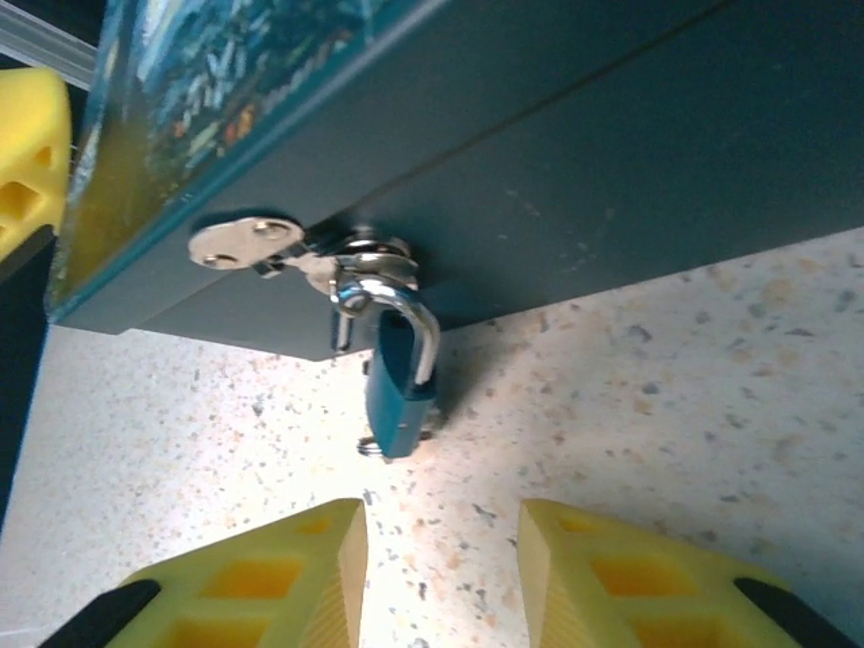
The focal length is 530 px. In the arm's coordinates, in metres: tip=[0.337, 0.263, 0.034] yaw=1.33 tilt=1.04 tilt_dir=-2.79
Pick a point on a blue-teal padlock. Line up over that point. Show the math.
Blue-teal padlock: at (396, 388)
Where the gripper would land: (520, 523)
Offset right in the image ≈ -0.006 m
Offset up in the image ≈ 0.025 m
Image right, in the arm's axes = (cos(yaw), sin(yaw)) = (cos(1.33), sin(1.33)) = (0.238, 0.971)
Image up, in the arm's axes = (-sin(yaw), cos(yaw)) = (-0.971, 0.238)
Move = offset right × image right + offset up × image up = -0.006 × (0.238, 0.971) + 0.025 × (-0.971, 0.238) = (-0.026, 0.000) m
New position = tip + move = (0.337, 0.263) + (-0.026, 0.000) = (0.311, 0.263) m
Distance to move = √((-0.026)² + 0.000²) = 0.026 m
Lined up before the move (within 0.02 m)? 0.026 ≥ 0.02, so no
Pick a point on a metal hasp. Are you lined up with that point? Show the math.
Metal hasp: at (243, 243)
Where the gripper would land: (520, 523)
Offset right in the image ≈ 0.005 m (measured in the arm's xy plane; from this camera angle, the point appears left of the landing spot)
Offset up in the image ≈ 0.036 m
Image right, in the arm's axes = (cos(yaw), sin(yaw)) = (cos(1.33), sin(1.33)) = (0.238, 0.971)
Image up, in the arm's axes = (-sin(yaw), cos(yaw)) = (-0.971, 0.238)
Move = offset right × image right + offset up × image up = 0.005 × (0.238, 0.971) + 0.036 × (-0.971, 0.238) = (-0.034, 0.013) m
New position = tip + move = (0.337, 0.263) + (-0.034, 0.013) = (0.303, 0.276) m
Distance to move = √((-0.034)² + 0.013²) = 0.036 m
Lined up (within 0.02 m)? 0.036 ≥ 0.02, so no
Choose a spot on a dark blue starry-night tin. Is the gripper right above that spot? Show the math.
Dark blue starry-night tin: at (608, 122)
Where the gripper would land: (520, 523)
Offset right in the image ≈ 0.051 m
Offset up in the image ≈ 0.040 m
Image right, in the arm's axes = (cos(yaw), sin(yaw)) = (cos(1.33), sin(1.33)) = (0.238, 0.971)
Image up, in the arm's axes = (-sin(yaw), cos(yaw)) = (-0.971, 0.238)
Move = offset right × image right + offset up × image up = 0.051 × (0.238, 0.971) + 0.040 × (-0.971, 0.238) = (-0.027, 0.059) m
New position = tip + move = (0.337, 0.263) + (-0.027, 0.059) = (0.310, 0.322) m
Distance to move = √((-0.027)² + 0.059²) = 0.065 m
Lined up (within 0.02 m)? 0.065 ≥ 0.02, so no
